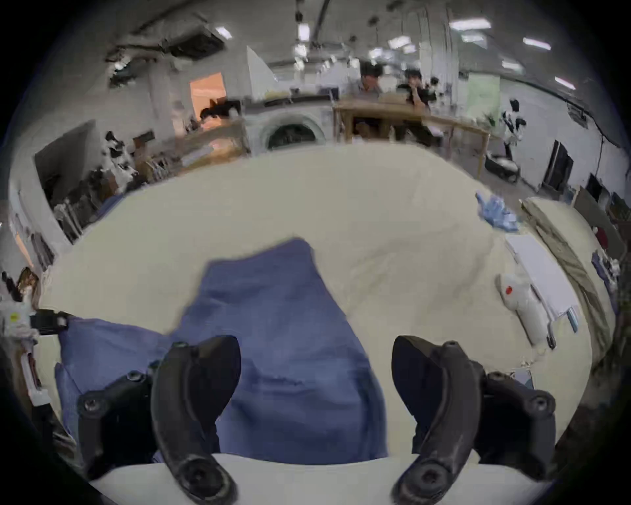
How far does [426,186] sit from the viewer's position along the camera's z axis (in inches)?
16.55

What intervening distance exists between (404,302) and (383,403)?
0.12m

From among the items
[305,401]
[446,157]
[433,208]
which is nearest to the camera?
[305,401]

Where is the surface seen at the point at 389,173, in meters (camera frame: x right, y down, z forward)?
(0.212, -0.227, 0.479)

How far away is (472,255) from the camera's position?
243 millimetres

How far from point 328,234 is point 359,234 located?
0.05 metres

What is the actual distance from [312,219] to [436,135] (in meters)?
4.08

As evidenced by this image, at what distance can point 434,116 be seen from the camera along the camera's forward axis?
980 mm

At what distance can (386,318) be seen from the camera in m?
0.19

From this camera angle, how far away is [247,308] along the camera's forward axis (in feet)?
0.65

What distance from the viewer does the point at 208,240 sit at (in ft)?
1.02

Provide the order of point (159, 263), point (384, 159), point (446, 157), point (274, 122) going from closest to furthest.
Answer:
point (159, 263) → point (384, 159) → point (274, 122) → point (446, 157)

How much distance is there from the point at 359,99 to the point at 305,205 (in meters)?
1.76

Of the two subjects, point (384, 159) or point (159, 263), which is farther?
point (384, 159)

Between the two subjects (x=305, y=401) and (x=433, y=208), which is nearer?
(x=305, y=401)

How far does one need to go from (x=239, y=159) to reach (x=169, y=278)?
26.27 inches

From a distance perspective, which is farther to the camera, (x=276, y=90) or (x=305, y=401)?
(x=276, y=90)

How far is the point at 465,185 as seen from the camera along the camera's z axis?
44.1cm

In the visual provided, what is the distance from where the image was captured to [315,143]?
1.17 meters

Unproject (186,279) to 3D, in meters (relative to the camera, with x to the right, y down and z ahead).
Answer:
(-0.203, 0.042, 0.247)

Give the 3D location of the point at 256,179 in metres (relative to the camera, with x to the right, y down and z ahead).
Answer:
(-0.174, -0.217, 0.507)

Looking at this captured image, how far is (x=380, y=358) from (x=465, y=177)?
68.7 cm

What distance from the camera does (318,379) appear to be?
0.472ft
